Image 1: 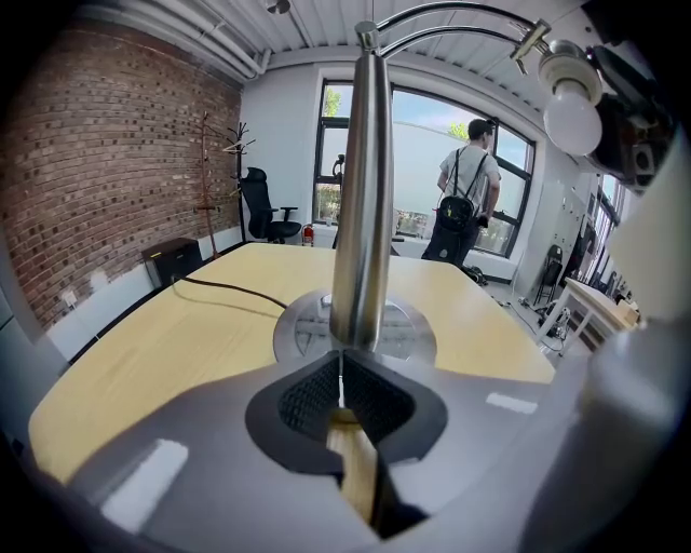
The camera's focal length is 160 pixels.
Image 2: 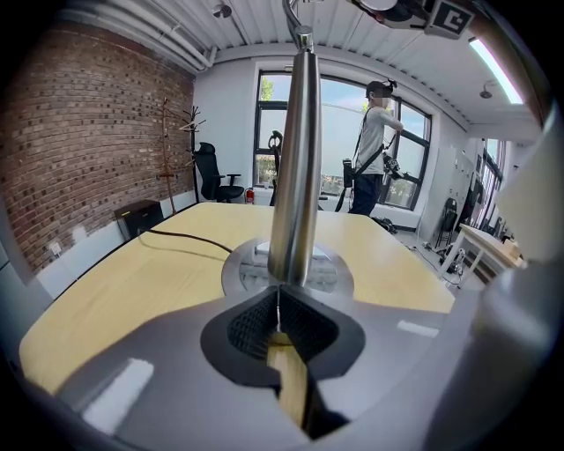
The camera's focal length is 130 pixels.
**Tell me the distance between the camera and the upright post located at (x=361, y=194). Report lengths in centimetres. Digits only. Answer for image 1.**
10

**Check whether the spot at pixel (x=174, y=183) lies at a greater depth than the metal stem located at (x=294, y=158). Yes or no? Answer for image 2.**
yes

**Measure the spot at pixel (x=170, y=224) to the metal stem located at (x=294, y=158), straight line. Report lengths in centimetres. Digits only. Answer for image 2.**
35

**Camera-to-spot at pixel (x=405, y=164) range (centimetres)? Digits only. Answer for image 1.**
194

